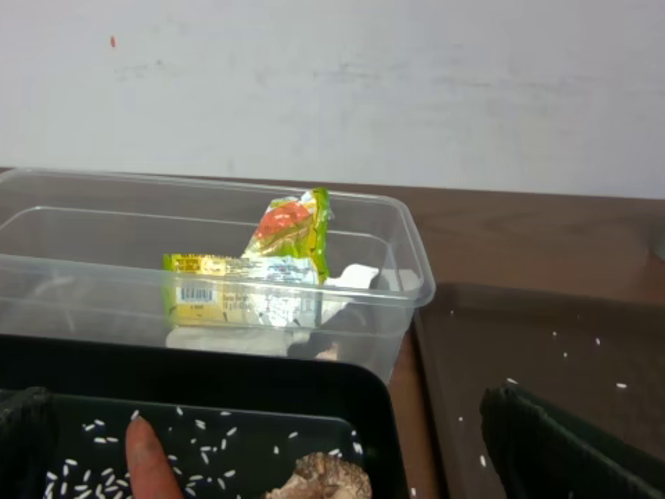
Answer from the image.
[request] How far across, left or right, is the black tray @ [286, 395] from the jaws, in millimetres? Answer in JSON. Count right as positive.
[reply] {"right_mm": 7}
[request] Ignoring left-right and up-down, how far ahead of the fingers along the gripper's pointing direction is the black tray @ [286, 395], in millimetres? Answer in JSON.
[reply] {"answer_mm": 144}
